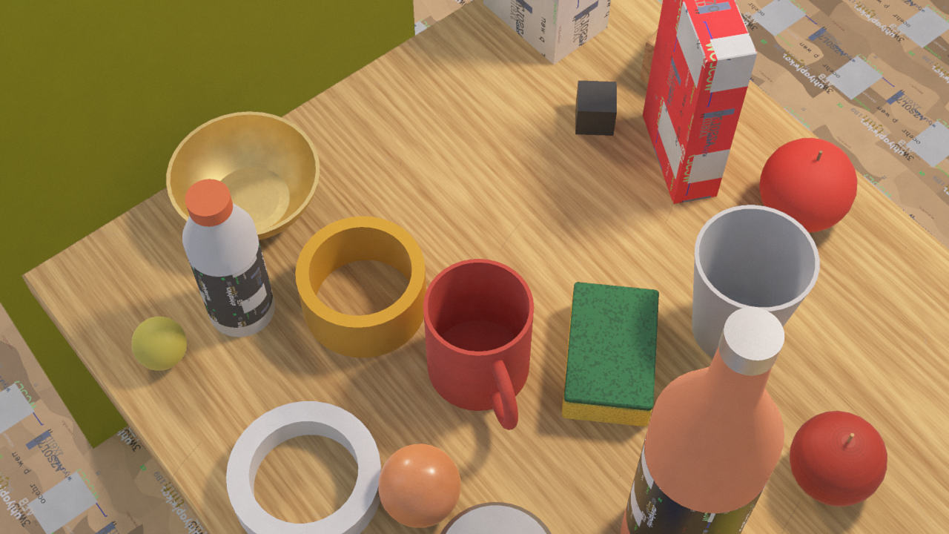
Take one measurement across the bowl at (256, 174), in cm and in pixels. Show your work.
True size ≈ 11.5 cm
Edges: (174, 152), (315, 190)
Size in the image = √((315 - 174)² + (190 - 152)²) = 146 px
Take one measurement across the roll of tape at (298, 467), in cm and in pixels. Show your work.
True size ≈ 10.6 cm
Edges: (227, 467), (380, 467)
Size in the image = 380 - 227 = 153 px
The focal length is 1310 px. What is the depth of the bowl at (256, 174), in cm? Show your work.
Depth = focal length × true size / size in the image = 1310 × 11.5 / 146 = 103.2 cm
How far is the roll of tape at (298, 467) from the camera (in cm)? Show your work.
Depth = focal length × true size / size in the image = 1310 × 10.6 / 153 = 90.8 cm
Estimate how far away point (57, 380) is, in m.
1.69
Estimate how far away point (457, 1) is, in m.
2.30
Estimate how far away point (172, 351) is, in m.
0.95
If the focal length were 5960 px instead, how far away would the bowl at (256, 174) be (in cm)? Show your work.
Depth = focal length × true size / size in the image = 5960 × 11.5 / 146 = 469.5 cm
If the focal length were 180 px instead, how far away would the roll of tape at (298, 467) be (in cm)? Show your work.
Depth = focal length × true size / size in the image = 180 × 10.6 / 153 = 12.5 cm
